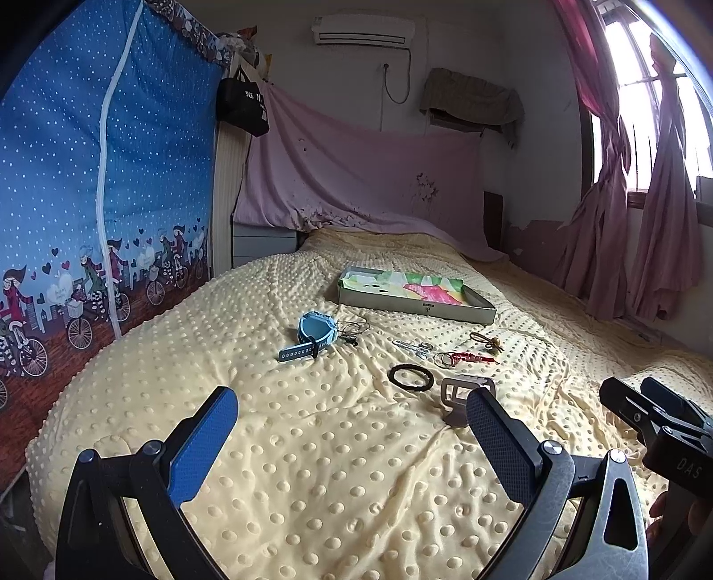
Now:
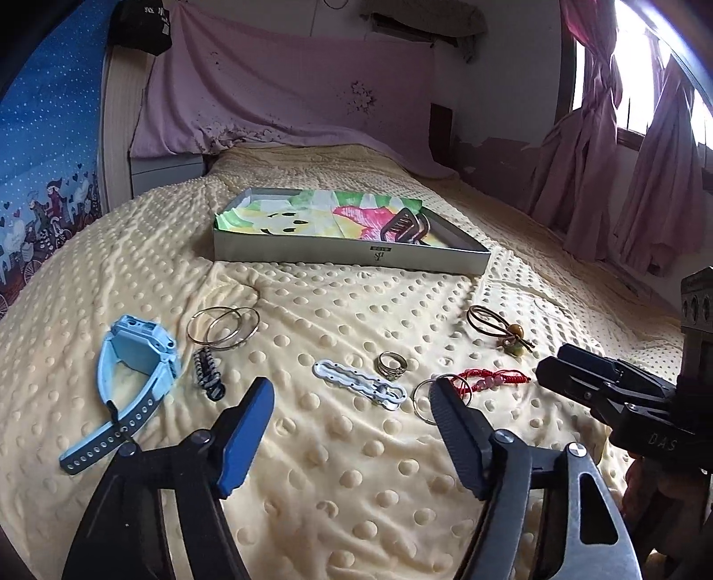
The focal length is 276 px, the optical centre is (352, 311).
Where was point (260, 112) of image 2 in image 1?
[344, 199]
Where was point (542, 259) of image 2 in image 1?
[562, 321]
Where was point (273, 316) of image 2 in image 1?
[375, 326]
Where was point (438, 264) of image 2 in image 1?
[462, 316]
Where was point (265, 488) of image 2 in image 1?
[373, 370]
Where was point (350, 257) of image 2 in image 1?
[412, 309]
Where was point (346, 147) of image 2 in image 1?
[413, 236]
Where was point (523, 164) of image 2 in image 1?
[559, 242]
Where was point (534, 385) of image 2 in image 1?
[500, 364]
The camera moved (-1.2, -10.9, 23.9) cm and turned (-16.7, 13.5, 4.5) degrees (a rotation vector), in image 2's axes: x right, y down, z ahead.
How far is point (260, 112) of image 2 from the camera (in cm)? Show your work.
In image 1: (344, 199)
Lens distortion: too large to triangulate
Estimated depth ≈ 106.4 cm
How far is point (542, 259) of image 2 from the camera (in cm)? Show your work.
In image 1: (562, 321)
Lens distortion: too large to triangulate
Estimated depth ≈ 64.6 cm
